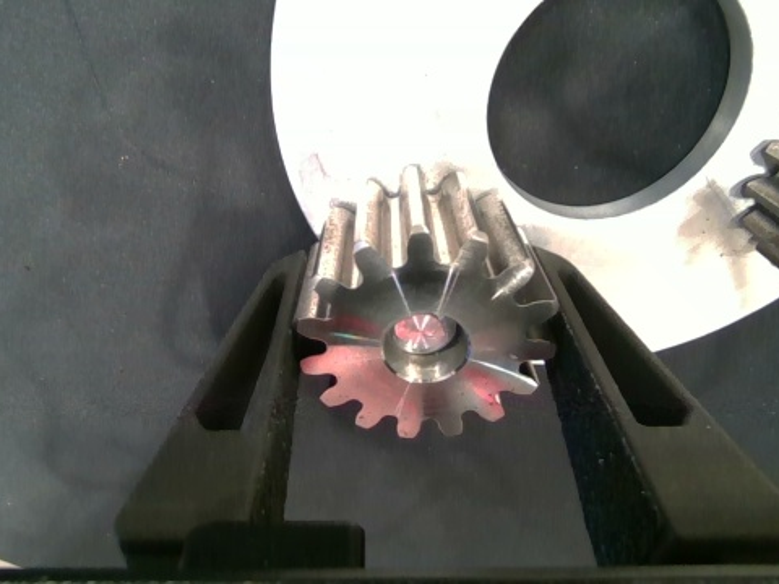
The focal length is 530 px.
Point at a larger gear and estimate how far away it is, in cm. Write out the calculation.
Location: (427, 300)
Endpoints: (314, 373), (526, 243)
Apparent size = √((526 − 314)² + (373 − 243)²) = 249 px
Actual size ≈ 4.7 cm
Depth = focal length × actual size ÷ apparent size = 530 × 4.7 ÷ 249 = 10.0 cm
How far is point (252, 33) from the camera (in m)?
0.107
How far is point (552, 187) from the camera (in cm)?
12.2
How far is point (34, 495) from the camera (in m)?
0.200
